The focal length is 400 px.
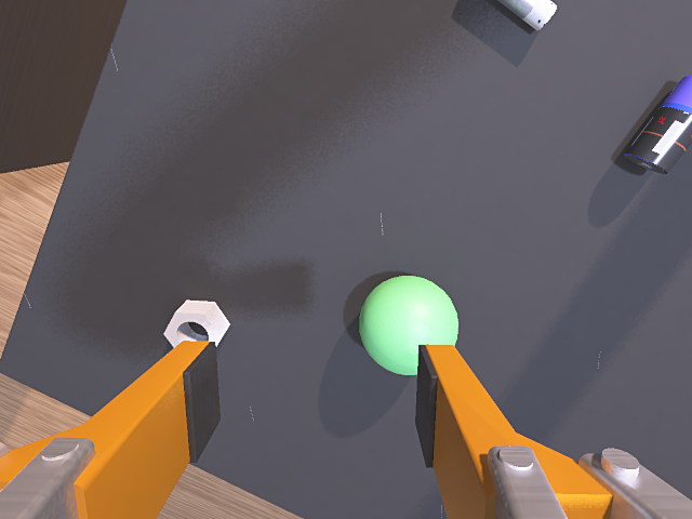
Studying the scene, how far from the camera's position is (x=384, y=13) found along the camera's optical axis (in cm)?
23.8

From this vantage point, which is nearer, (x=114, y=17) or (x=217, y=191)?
(x=217, y=191)

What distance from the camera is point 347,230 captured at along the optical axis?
28.7 cm

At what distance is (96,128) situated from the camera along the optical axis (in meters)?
0.270

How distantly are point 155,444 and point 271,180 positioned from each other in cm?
21.9

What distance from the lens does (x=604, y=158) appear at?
0.855 ft

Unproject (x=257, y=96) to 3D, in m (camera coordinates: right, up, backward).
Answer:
(-0.057, 0.105, -0.258)

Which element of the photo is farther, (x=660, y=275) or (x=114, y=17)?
(x=114, y=17)

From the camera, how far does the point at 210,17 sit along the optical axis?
0.798 ft

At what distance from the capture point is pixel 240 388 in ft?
1.118

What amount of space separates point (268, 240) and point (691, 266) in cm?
30.3

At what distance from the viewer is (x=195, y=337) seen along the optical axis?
31.8 cm

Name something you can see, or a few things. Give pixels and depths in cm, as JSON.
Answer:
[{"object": "ball", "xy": [406, 321], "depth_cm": 24.1}, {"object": "battery", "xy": [666, 132], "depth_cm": 23.2}, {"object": "nut", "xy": [200, 315], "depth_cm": 29.4}]

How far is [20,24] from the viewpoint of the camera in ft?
1.594

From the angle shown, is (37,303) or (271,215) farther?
(37,303)

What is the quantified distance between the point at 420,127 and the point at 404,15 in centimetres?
6.4

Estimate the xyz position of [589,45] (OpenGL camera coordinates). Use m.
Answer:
(0.146, 0.128, -0.239)

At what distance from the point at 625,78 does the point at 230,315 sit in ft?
1.026
